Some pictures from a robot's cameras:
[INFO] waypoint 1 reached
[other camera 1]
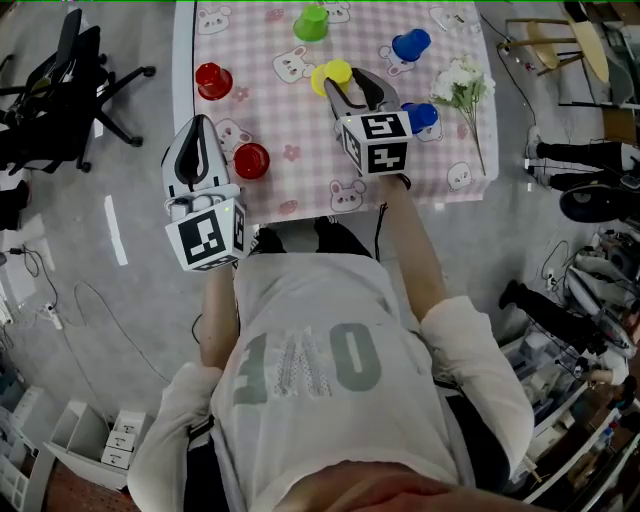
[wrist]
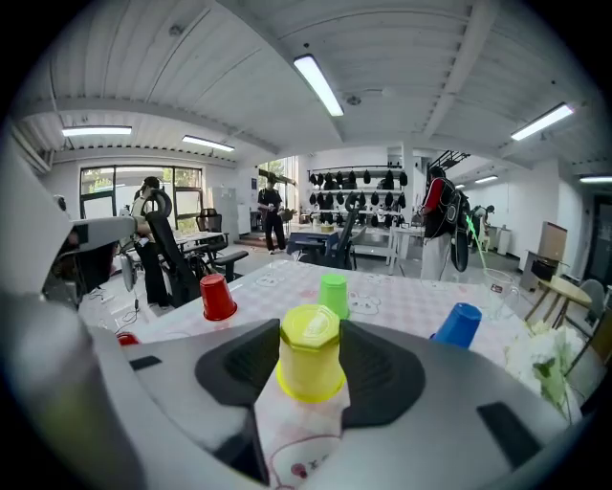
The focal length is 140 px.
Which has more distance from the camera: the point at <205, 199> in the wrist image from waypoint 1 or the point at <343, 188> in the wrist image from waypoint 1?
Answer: The point at <205, 199> in the wrist image from waypoint 1
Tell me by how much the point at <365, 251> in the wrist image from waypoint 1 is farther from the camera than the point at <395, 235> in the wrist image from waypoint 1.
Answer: Approximately 99 cm
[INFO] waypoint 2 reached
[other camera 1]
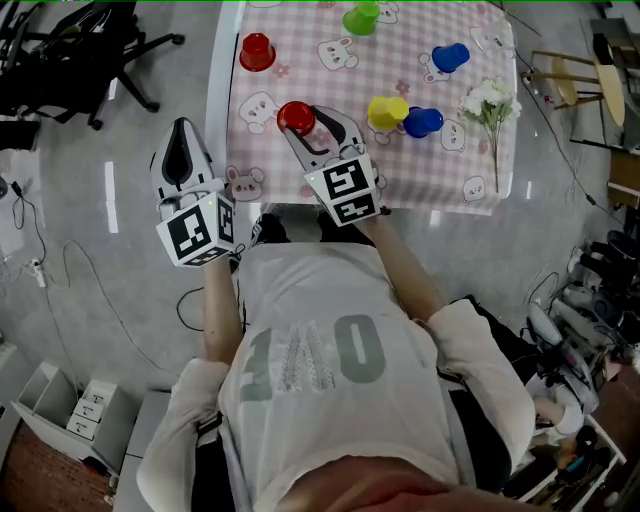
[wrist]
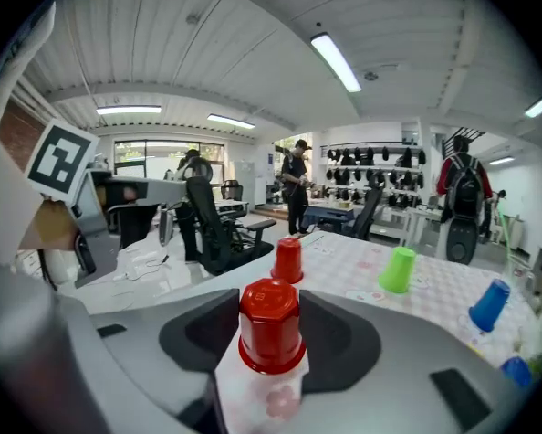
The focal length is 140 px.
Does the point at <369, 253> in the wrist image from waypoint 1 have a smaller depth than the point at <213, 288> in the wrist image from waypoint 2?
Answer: No
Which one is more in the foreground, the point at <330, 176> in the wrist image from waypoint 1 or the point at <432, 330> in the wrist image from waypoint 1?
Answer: The point at <432, 330> in the wrist image from waypoint 1
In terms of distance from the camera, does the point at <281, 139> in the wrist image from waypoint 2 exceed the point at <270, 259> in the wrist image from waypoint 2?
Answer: Yes
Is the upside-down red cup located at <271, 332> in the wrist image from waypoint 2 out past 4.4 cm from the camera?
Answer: Yes
